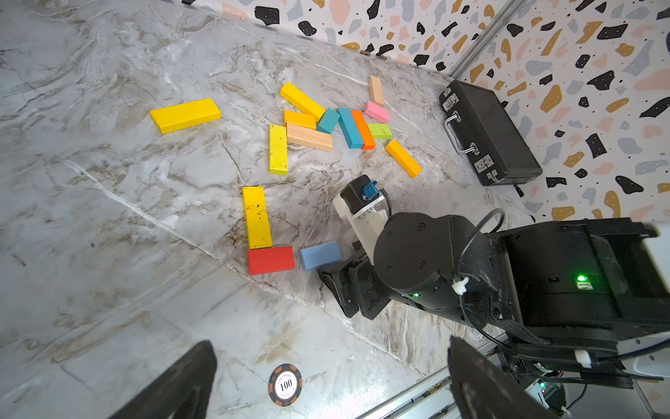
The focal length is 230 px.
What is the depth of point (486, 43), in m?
0.76
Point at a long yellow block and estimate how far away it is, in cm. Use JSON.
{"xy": [298, 99], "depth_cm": 46.0}
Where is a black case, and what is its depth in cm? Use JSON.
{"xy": [501, 157], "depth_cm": 57.9}
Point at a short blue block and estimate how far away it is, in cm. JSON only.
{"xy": [322, 255], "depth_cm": 34.7}
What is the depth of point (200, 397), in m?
0.08
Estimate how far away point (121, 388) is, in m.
0.23
